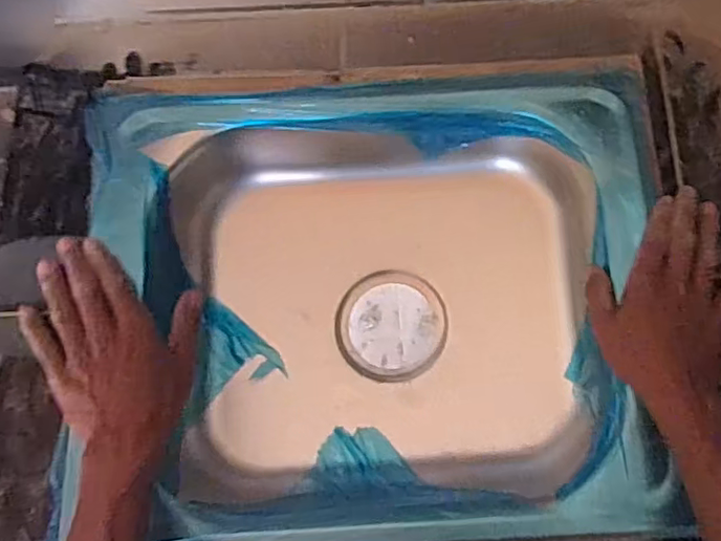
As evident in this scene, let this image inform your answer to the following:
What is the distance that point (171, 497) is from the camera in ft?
1.610

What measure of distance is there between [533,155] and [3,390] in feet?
1.657

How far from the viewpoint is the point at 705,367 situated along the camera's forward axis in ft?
1.393

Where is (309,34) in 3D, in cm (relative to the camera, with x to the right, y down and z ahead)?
(-4.5, -22.5, 58.7)

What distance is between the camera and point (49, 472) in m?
0.516

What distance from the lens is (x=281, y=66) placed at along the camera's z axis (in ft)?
1.958

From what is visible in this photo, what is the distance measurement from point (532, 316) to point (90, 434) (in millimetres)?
393

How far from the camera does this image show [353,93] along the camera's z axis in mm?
600

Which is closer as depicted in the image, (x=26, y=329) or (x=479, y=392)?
(x=26, y=329)

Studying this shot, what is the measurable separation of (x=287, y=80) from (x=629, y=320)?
1.263ft

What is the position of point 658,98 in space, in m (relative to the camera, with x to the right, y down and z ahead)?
(0.281, -0.162, 0.534)

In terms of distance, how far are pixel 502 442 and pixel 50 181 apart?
0.479 m

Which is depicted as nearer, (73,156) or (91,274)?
(91,274)

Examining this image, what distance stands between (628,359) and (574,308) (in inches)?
4.86

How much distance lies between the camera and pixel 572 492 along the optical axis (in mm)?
460

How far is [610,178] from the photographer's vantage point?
51.8 cm

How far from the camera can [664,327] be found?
434 millimetres

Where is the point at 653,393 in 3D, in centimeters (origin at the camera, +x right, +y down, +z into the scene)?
(21.9, 9.2, 42.6)

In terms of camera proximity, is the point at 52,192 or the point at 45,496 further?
the point at 52,192

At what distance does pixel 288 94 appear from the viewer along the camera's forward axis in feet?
1.964

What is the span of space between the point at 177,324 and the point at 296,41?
28.5cm
